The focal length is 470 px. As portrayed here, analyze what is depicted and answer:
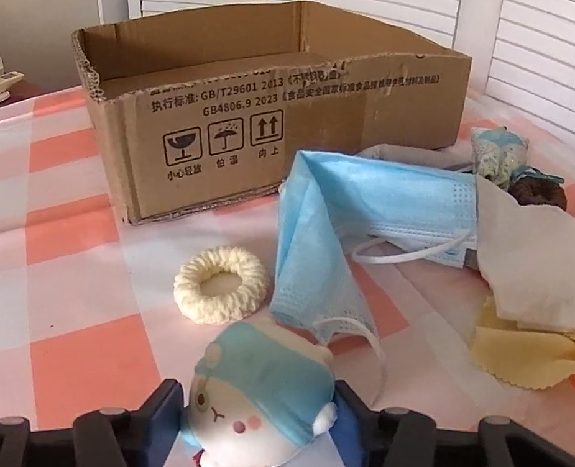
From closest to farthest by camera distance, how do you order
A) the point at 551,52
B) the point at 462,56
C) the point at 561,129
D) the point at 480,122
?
1. the point at 462,56
2. the point at 480,122
3. the point at 551,52
4. the point at 561,129

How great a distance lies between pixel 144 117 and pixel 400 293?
0.147m

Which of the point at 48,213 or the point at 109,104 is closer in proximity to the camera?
the point at 109,104

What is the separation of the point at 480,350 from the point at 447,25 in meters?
0.485

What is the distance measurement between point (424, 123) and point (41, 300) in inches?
10.24

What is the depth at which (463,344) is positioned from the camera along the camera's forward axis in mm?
190

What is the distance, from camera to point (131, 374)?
0.568 feet

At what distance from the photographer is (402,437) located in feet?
0.274

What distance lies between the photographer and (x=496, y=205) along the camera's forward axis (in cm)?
24.0

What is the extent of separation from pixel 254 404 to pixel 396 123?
8.87 inches

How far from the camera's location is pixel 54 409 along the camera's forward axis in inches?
6.12

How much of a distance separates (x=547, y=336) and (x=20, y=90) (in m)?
0.712

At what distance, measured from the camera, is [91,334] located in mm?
188

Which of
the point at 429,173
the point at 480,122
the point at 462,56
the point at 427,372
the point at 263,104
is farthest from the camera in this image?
the point at 480,122

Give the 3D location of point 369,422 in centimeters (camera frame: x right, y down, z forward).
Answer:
(1.9, 4.3, 9.9)

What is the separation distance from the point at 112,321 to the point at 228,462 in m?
0.101

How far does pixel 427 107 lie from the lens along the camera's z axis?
0.973 feet

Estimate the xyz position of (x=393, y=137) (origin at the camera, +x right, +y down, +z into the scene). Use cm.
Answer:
(7.0, -6.4, 29.8)

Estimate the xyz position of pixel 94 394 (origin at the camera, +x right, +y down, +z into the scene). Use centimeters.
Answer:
(-7.6, 6.2, 16.4)

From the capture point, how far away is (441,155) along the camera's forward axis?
0.902 feet

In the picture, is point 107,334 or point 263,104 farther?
point 263,104

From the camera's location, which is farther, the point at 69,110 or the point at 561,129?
the point at 561,129

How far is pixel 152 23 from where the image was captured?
1.314ft
